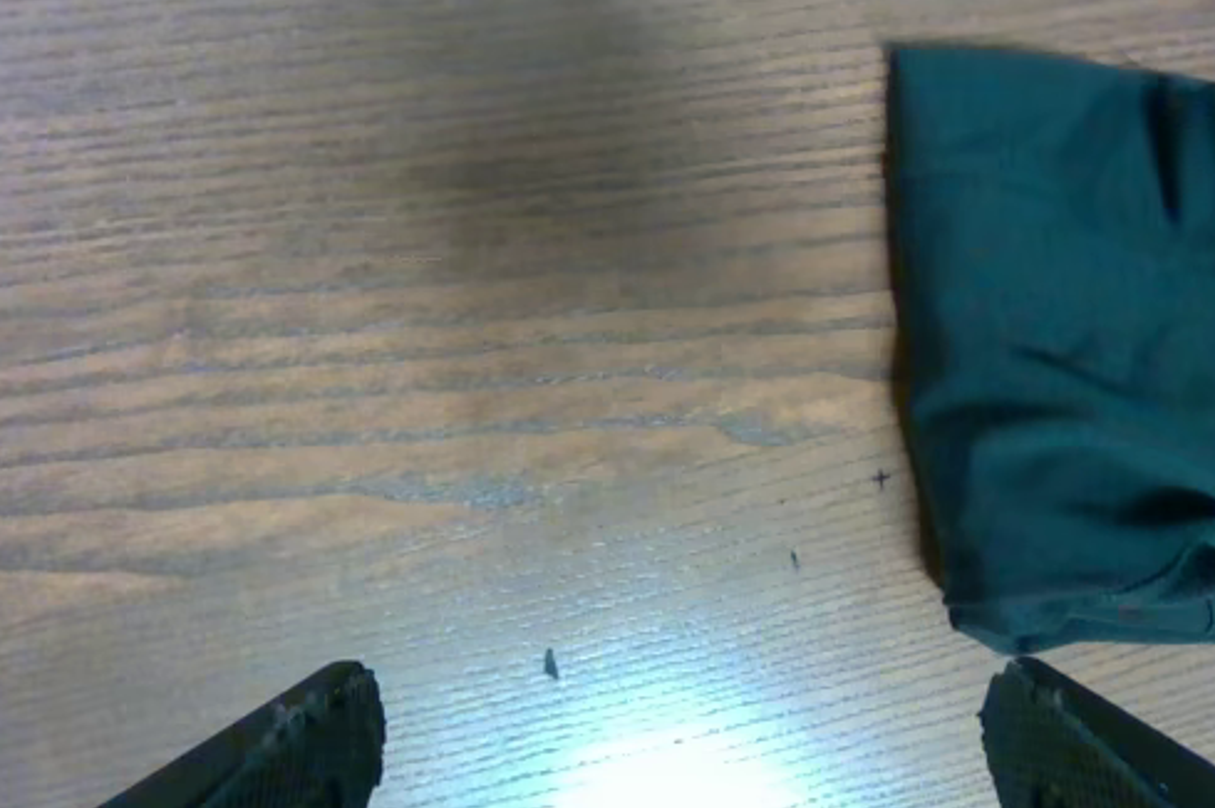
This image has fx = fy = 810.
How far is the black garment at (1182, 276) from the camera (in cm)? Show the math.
Physical size ≈ 19.1 cm
Endpoints: (1182, 80), (1182, 640)
Size in pixels = 640 - 80 = 560 px
Depth = focal length × physical size / size in pixels = 810 × 19.1 / 560 = 27.6 cm
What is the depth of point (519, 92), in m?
0.253
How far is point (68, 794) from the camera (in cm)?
22.2
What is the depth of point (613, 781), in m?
0.242
